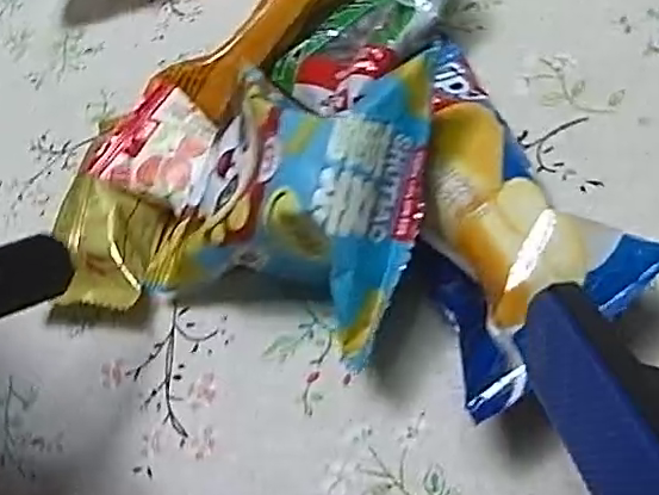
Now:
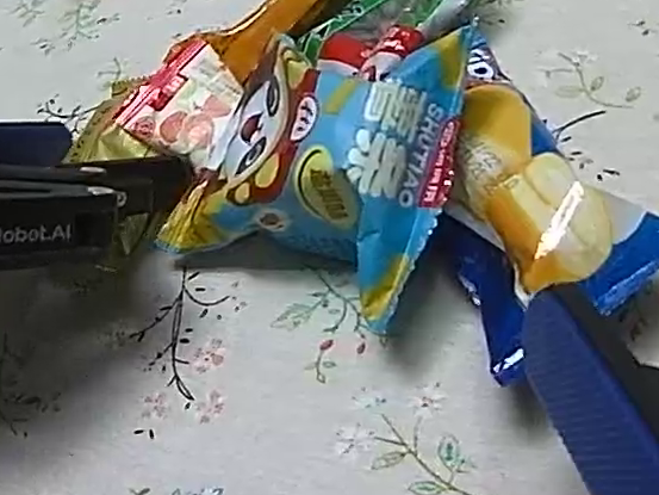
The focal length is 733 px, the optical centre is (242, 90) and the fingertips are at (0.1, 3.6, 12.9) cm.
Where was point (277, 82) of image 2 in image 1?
[246, 119]
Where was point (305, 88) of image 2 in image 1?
[270, 128]
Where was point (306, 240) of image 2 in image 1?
[289, 272]
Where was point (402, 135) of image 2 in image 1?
[368, 171]
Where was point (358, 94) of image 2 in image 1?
[320, 132]
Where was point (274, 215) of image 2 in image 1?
[252, 253]
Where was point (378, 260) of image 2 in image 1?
[353, 298]
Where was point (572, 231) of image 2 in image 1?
[544, 262]
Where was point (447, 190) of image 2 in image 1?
[419, 222]
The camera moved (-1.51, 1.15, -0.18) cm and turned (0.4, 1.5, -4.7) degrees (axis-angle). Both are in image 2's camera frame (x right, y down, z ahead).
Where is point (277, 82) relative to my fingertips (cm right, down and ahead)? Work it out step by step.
Match in image 1: (246, 119)
Lens distortion: small
With the camera's turn undone = (246, 119) rotated by (-0.4, -1.5, 4.7) degrees = (224, 124)
Parallax in x = 224 - 277 = -53 px
Pixels from centre = 224 - 242 = -18 px
Depth = (focal length * move right - pixels from centre * move ahead) / parallax = (733 * (-1.51) - (-18) * (-0.18)) / (-53) = (-1106.83 - 3.24) / (-53) = -1110.07 / (-53) = 20.9 cm
Right of the camera = (x - centre x) * depth / focal length = (277 - 242) * 20.9 / 733 = 1.0 cm
Down from the camera = (y - centre y) * depth / focal length = (82 - 90) * 20.9 / 733 = -0.2 cm
From the fingertips = (right, down, depth) - fingertips = (1.0, -0.2, 20.9) - (0.1, 3.6, 12.9) = (0.9, -3.8, 8.0) cm
Between the fingers? no
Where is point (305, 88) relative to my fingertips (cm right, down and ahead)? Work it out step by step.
Match in image 1: (270, 128)
Lens distortion: small
With the camera's turn undone = (270, 128) rotated by (-0.4, -1.5, 4.7) degrees = (247, 134)
Parallax in x = 247 - 305 = -58 px
Pixels from centre = 247 - 242 = 5 px
Depth = (focal length * move right - pixels from centre * move ahead) / parallax = (733 * (-1.51) - 5 * (-0.18)) / (-58) = (-1106.83 - (-0.9)) / (-58) = -1105.93 / (-58) = 19.1 cm
Right of the camera = (x - centre x) * depth / focal length = (305 - 242) * 19.1 / 733 = 1.6 cm
Down from the camera = (y - centre y) * depth / focal length = (88 - 90) * 19.1 / 733 = -0.1 cm
From the fingertips = (right, down, depth) - fingertips = (1.6, -0.1, 19.1) - (0.1, 3.6, 12.9) = (1.5, -3.7, 6.2) cm
Between the fingers? no
